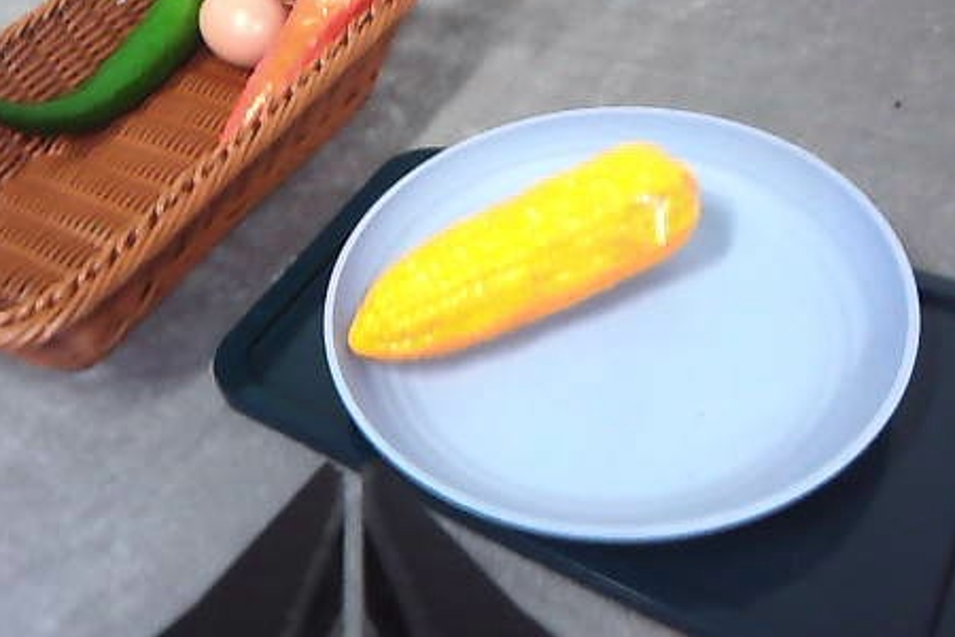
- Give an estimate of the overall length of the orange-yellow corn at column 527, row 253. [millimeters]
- 136 mm.
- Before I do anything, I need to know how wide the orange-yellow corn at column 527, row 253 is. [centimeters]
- Somewhere near 4.4 cm.
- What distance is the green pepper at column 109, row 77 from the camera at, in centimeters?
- I'd say 50.3 cm.
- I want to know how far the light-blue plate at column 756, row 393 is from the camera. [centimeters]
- Close to 32.1 cm.
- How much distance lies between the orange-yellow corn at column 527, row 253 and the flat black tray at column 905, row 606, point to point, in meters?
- roughly 0.150 m
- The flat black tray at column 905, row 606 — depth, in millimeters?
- Depth: 266 mm.
